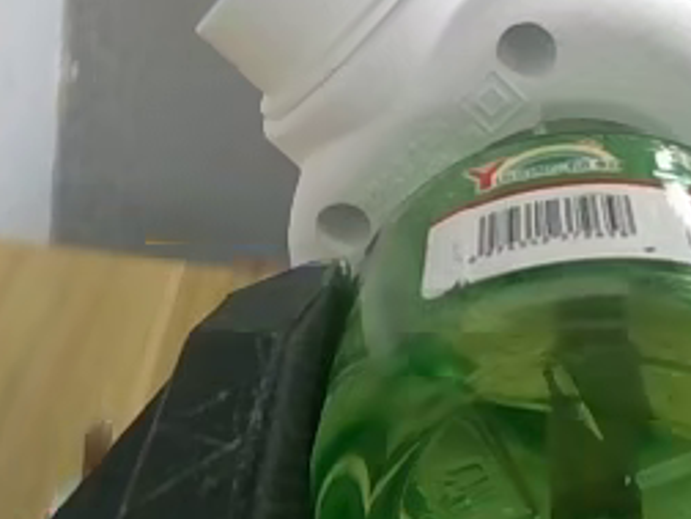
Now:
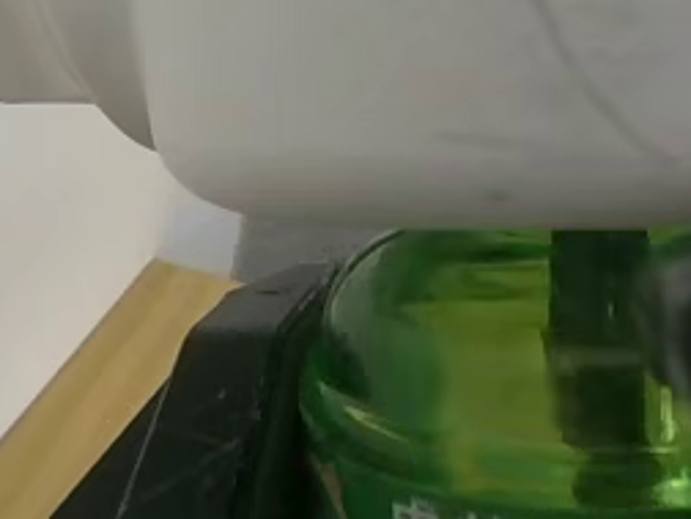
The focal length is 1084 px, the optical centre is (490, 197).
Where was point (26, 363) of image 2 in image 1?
out of view
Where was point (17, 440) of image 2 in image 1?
out of view
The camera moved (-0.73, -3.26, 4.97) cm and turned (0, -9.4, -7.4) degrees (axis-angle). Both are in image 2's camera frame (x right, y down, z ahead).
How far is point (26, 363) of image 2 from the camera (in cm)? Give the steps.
Same point in image 1: out of view, so can't triangulate
Depth by eye: about 37.5 cm
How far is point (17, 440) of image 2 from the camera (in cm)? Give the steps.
Same point in image 1: out of view, so can't triangulate
Depth by eye: about 37.2 cm
